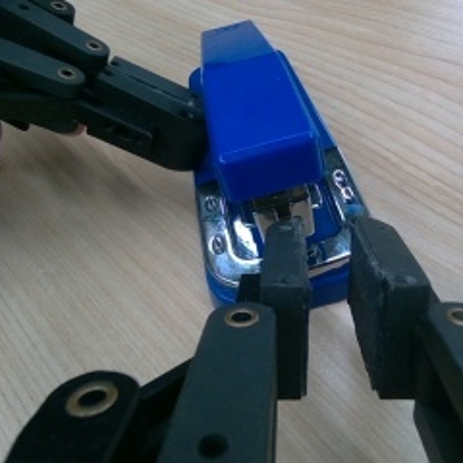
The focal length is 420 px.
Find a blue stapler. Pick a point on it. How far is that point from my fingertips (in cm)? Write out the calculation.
Where the fingertips would meet: pixel (327, 255), depth: about 11.2 cm
Blue stapler: pixel (272, 176), depth: about 8.2 cm
Forward = object depth - fingertip depth = 8.2 - 11.2 = -3.0 cm
Right of the fingertips: about -1.3 cm
Down from the fingertips: about -1.7 cm
Straight-line distance = sqrt(forward^2 + right^2 + down^2) = sqrt((-3.0)^2 + (-1.3)^2 + (-1.7)^2) = 3.7 cm
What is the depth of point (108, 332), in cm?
13.6
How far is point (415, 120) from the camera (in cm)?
17.7
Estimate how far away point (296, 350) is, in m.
0.074
